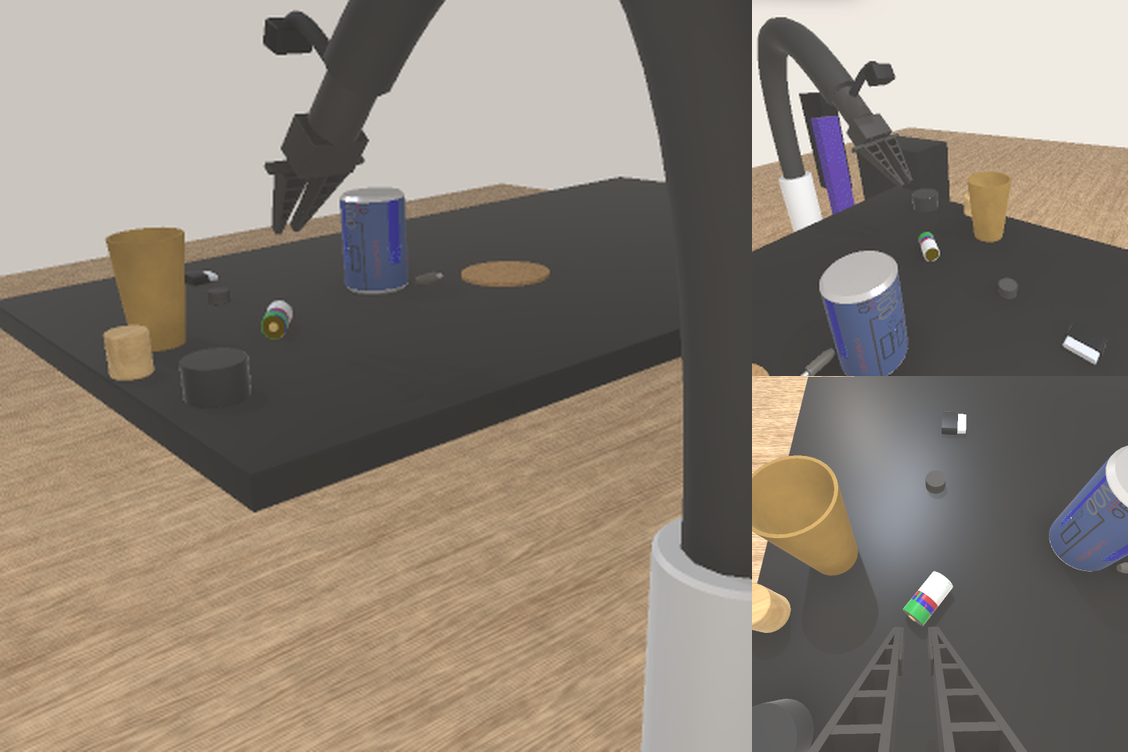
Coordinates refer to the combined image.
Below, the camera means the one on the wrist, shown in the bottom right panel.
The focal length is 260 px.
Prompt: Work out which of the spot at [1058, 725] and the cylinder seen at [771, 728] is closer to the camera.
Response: cylinder seen at [771, 728]

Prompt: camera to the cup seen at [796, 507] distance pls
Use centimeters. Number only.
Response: 24.0

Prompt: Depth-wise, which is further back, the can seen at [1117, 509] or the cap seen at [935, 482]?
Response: cap

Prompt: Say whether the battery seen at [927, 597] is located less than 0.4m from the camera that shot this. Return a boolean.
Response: true

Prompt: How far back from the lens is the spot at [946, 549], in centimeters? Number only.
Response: 29.9

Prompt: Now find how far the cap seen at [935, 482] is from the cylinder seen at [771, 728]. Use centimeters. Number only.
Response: 28.7

